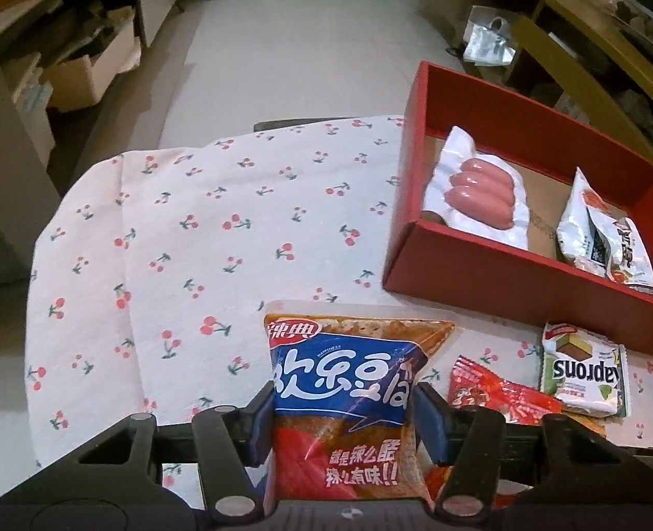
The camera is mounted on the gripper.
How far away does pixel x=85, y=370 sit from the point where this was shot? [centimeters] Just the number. 18.1
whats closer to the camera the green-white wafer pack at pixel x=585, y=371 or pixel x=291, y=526 pixel x=291, y=526
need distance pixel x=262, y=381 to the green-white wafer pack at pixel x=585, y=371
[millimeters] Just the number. 205
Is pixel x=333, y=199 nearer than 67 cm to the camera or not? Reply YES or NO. YES
